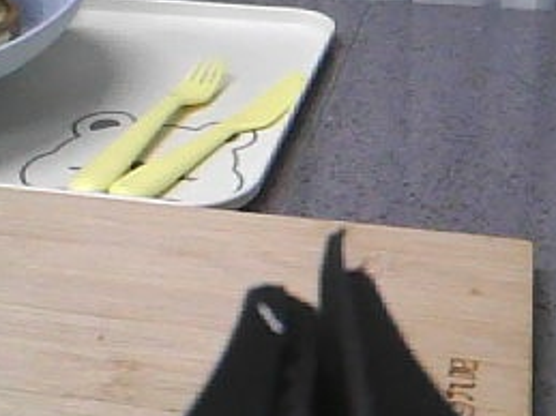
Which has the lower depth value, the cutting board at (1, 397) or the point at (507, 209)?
The cutting board at (1, 397).
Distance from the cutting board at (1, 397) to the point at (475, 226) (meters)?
0.229 m.
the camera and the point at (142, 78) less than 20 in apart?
Nope.
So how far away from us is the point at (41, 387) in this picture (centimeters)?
38.4 cm.
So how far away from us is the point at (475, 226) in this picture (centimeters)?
49.9 cm.
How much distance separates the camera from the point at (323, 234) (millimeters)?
463 mm.
